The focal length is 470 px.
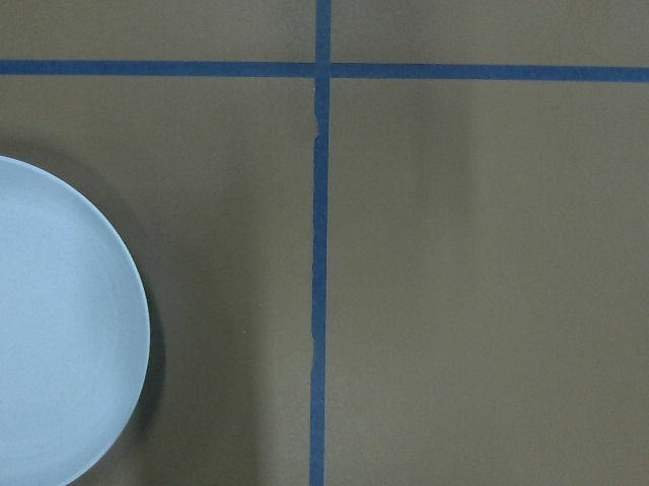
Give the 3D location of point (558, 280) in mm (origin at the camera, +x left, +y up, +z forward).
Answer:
(-161, -27, 324)

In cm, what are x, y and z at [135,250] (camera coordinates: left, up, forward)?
(13.0, -0.6, 32.1)

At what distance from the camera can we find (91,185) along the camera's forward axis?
0.318 m

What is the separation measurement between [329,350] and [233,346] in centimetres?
6.6

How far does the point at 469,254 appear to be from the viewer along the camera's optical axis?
0.323 m

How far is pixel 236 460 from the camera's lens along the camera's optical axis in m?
0.327

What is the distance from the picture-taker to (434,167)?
0.320 m

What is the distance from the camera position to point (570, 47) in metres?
0.317

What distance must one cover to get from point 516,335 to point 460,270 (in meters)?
0.060

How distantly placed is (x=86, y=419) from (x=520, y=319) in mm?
305

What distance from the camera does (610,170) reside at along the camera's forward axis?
0.321 meters

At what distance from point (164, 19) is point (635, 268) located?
0.363 metres

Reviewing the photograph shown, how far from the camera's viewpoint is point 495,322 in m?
0.325

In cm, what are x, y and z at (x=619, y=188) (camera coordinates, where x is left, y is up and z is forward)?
(-20.2, 3.6, 32.2)

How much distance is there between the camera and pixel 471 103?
31.8 centimetres

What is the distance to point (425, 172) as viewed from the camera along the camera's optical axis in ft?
1.050

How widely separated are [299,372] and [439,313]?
0.105 meters

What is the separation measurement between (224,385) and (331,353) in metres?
0.077
